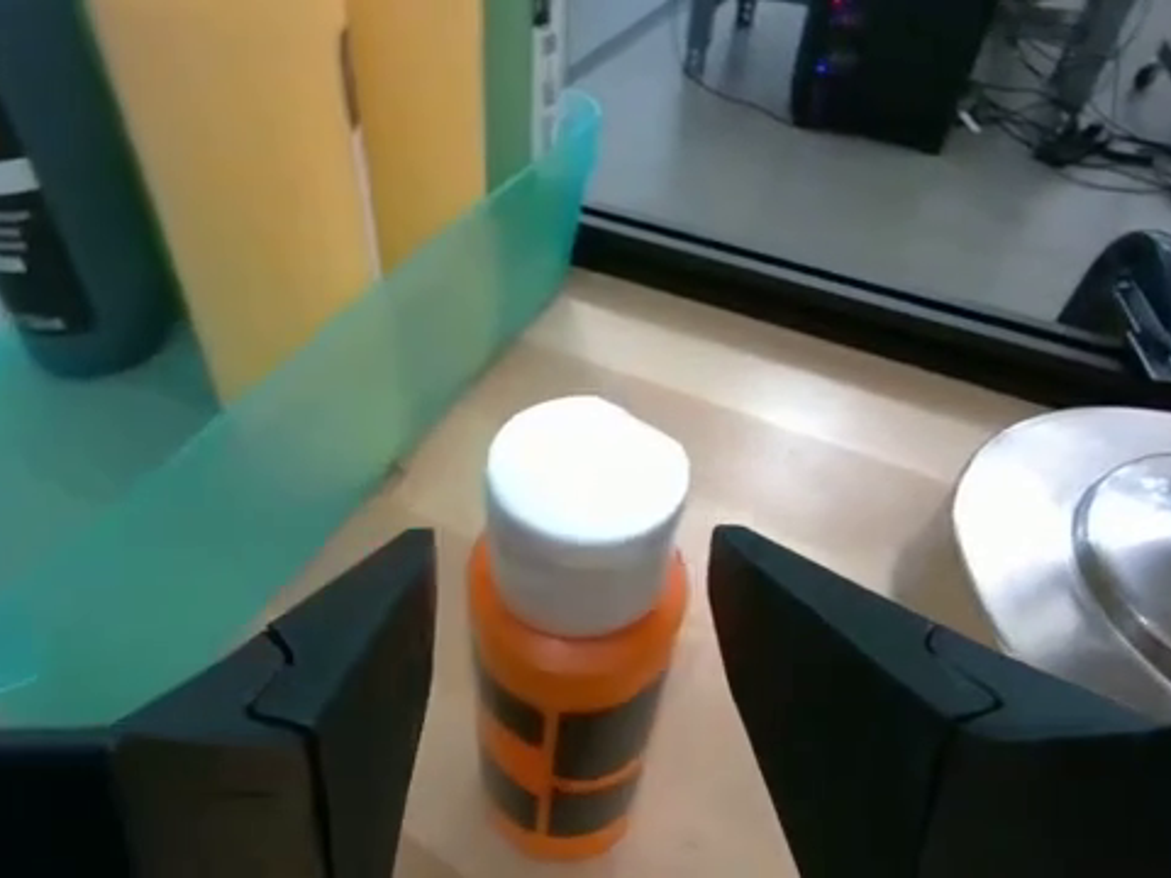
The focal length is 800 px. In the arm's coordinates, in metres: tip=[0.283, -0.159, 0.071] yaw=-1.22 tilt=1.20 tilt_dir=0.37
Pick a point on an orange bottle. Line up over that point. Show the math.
Orange bottle: at (576, 640)
Where the gripper would land: (591, 565)
Offset right in the picture ~ -0.002 m
Offset up in the picture ~ -0.007 m
Picture right, in the arm's axes = (cos(yaw), sin(yaw)) = (cos(-1.22), sin(-1.22)) = (0.344, -0.939)
Picture up, in the arm's axes = (-sin(yaw), cos(yaw)) = (0.939, 0.344)
Move = offset right * picture right + offset up * picture up = -0.002 * (0.344, -0.939) + (-0.007) * (0.939, 0.344) = (-0.007, -0.001) m
New position = tip + move = (0.283, -0.159) + (-0.007, -0.001) = (0.276, -0.160) m
Distance to move = sqrt((-0.007)**2 + (-0.001)**2) = 0.007 m
Lined up before the move (within 0.02 m)? 0.007 < 0.02, so yes
